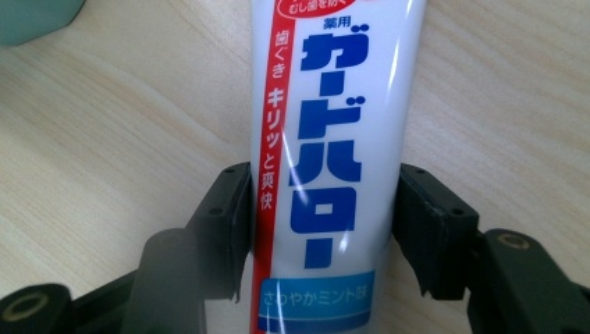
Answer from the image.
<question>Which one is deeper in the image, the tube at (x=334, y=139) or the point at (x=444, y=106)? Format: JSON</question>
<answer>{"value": "point at (x=444, y=106)"}</answer>
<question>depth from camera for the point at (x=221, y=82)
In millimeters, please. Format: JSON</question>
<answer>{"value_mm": 115}</answer>
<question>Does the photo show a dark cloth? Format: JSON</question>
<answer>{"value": false}</answer>
